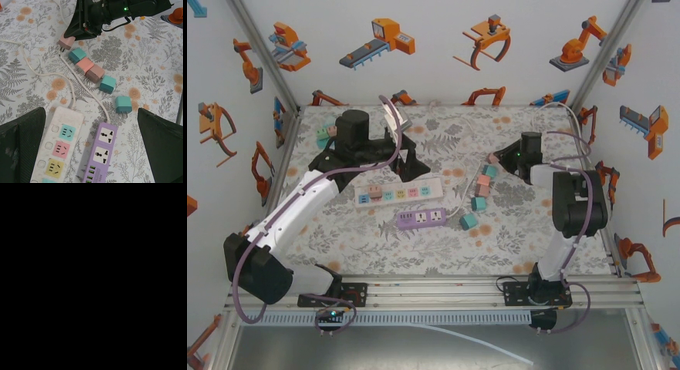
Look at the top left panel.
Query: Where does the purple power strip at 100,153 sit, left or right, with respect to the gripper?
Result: For the purple power strip at 100,153, it's right.
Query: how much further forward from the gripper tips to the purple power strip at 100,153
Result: Approximately 3.9 cm.
